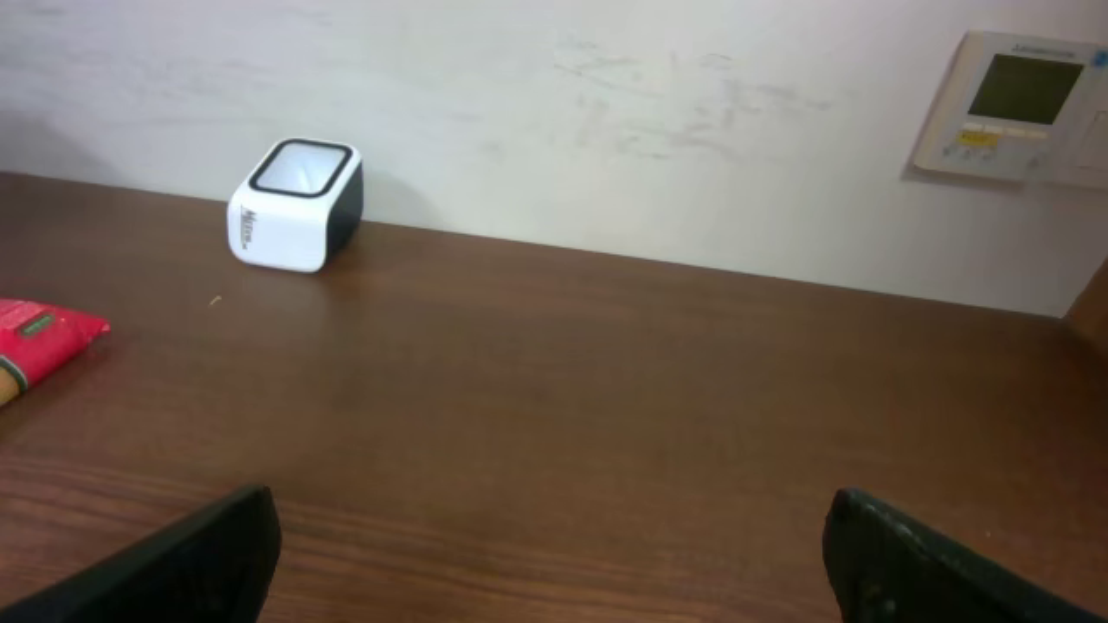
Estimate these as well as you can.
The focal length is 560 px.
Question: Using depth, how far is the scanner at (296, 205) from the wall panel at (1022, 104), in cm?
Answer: 68.3 cm

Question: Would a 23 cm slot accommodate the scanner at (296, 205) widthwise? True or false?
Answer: True

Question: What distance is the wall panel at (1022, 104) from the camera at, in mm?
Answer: 534 mm

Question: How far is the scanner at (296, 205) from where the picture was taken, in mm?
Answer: 487 mm

